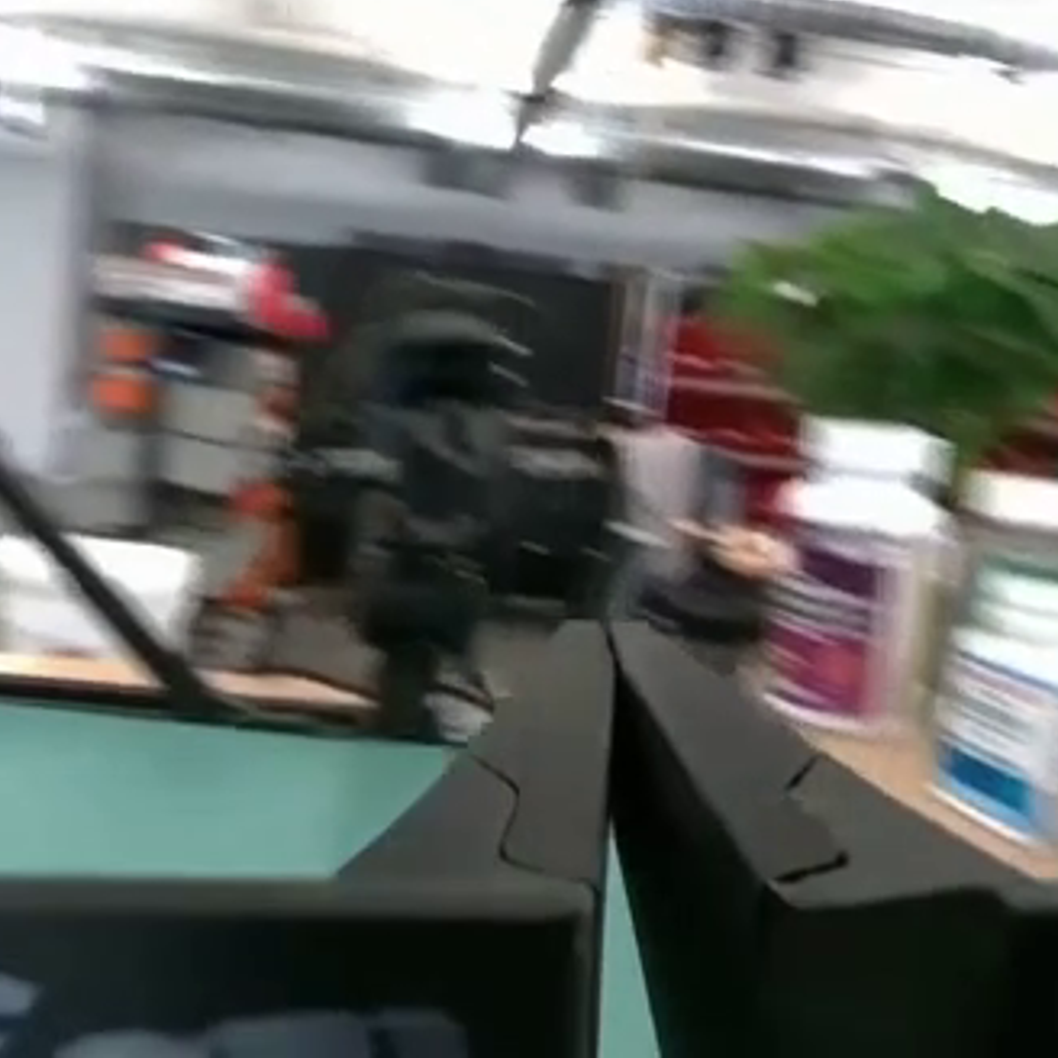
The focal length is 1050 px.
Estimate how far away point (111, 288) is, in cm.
258.3
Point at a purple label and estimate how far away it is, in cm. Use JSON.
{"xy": [820, 633], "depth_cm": 43.9}
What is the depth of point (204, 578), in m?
2.80
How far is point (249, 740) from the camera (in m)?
0.72
